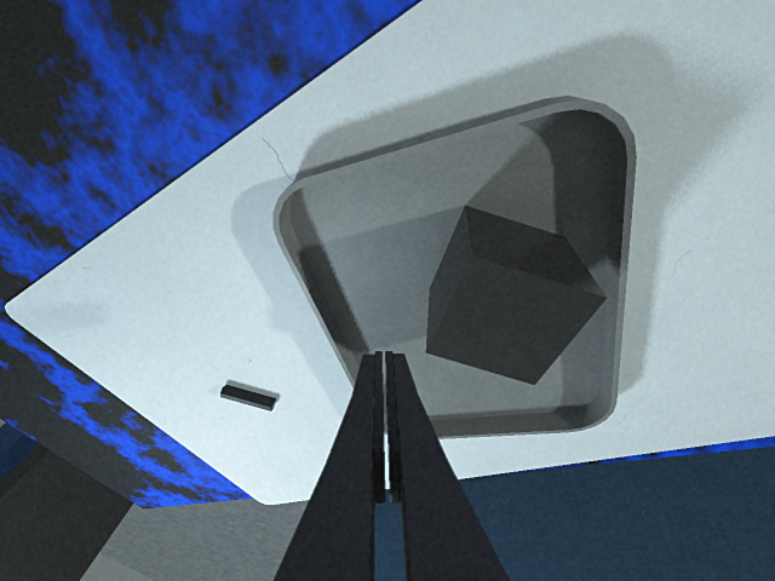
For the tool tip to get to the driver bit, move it 10.0 centimetres to the left, 11.2 centimetres down and 13.4 centimetres forward.
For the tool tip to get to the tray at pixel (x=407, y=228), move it 1.3 centimetres to the right, 2.3 centimetres up and 8.6 centimetres forward.
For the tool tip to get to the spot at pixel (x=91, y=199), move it 15.8 centimetres to the left, 3.4 centimetres up and 11.7 centimetres forward.
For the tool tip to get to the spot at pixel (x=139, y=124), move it 11.3 centimetres to the left, 7.0 centimetres up and 10.1 centimetres forward.
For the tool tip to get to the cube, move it 4.5 centimetres to the right, 0.8 centimetres up and 3.4 centimetres forward.
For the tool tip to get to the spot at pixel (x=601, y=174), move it 9.0 centimetres to the right, 4.8 centimetres up and 6.7 centimetres forward.
